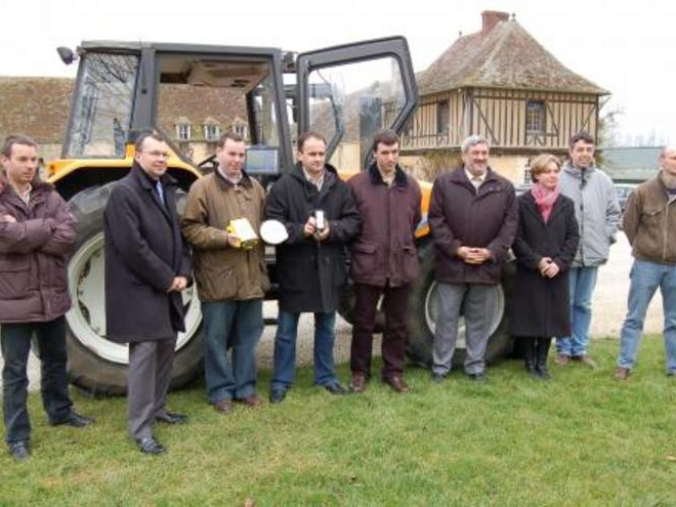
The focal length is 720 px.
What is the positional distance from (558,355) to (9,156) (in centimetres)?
430

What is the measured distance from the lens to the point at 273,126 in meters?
5.36

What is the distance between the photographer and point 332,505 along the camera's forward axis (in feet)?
11.1

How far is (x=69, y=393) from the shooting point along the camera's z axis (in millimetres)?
4602

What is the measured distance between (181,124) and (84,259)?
1841 millimetres

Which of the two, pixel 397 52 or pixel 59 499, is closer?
pixel 59 499

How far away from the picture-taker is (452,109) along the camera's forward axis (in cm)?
2698

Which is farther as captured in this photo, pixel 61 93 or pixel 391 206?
pixel 61 93

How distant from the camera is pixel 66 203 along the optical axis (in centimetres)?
444

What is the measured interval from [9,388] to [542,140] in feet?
84.1

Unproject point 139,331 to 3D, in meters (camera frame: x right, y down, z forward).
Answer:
(-1.09, 0.43, 3.98)

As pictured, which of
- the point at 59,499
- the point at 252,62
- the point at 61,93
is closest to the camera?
the point at 59,499

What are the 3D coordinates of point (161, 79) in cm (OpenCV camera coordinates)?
(-132, -130, 539)

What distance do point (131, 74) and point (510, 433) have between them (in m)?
3.51

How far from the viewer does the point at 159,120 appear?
5.21 meters

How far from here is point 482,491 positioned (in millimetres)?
3530

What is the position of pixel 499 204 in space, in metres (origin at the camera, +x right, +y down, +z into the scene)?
(1.14, -0.35, 5.08)

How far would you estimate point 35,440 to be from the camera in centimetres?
416

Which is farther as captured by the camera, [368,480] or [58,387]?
[58,387]

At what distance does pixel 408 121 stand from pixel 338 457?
8.70 feet

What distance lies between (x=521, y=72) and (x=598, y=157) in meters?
5.37

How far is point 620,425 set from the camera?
4.40m

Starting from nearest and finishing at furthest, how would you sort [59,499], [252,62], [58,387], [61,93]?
[59,499] < [58,387] < [252,62] < [61,93]
